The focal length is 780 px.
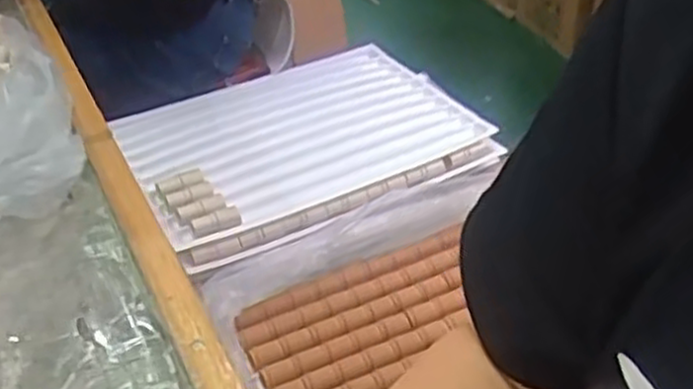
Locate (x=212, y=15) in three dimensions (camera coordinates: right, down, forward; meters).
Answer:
(-0.203, -0.268, 1.193)

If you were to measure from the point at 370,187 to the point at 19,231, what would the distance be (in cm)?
44.4

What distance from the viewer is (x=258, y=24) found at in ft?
4.370

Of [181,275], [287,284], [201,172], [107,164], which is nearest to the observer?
[181,275]

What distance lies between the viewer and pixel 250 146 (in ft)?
3.389

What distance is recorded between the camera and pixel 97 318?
578 millimetres

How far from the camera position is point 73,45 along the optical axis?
1141mm

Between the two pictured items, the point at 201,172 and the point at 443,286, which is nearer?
the point at 443,286

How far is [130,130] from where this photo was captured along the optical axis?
1107mm

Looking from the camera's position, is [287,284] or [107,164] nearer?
[107,164]

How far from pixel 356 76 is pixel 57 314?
2.226 feet

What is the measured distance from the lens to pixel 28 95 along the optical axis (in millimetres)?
682

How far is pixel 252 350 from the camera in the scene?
0.813 metres

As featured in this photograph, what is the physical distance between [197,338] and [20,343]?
141 millimetres

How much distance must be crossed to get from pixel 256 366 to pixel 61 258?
246 mm

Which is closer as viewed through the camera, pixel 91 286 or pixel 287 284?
pixel 91 286

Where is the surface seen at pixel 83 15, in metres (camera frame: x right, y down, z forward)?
(-0.374, -0.253, 1.123)

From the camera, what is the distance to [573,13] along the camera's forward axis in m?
2.392

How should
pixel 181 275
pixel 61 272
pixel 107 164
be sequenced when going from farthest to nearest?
pixel 107 164 > pixel 61 272 > pixel 181 275

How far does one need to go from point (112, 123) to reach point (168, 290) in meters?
0.616

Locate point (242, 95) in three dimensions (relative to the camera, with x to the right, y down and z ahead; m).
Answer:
(-0.153, -0.145, 1.159)

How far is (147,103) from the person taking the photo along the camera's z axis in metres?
1.172

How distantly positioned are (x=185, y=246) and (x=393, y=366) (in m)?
0.281
